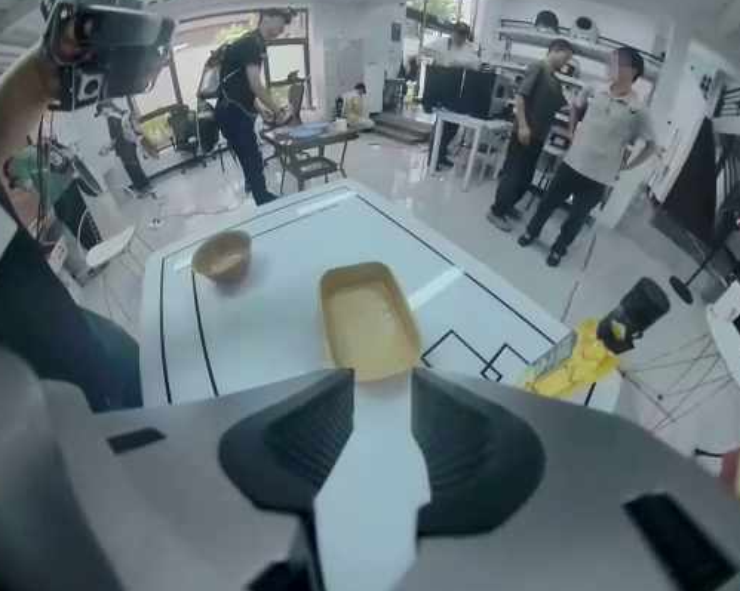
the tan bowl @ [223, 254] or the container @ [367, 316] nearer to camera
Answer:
The container
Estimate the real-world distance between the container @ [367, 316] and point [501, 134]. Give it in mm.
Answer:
2715 millimeters
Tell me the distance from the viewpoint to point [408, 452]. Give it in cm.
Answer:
22.9 centimeters
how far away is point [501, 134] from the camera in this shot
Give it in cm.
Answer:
181.1 centimeters
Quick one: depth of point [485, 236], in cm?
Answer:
168.9 centimeters
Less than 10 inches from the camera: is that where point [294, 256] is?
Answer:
No
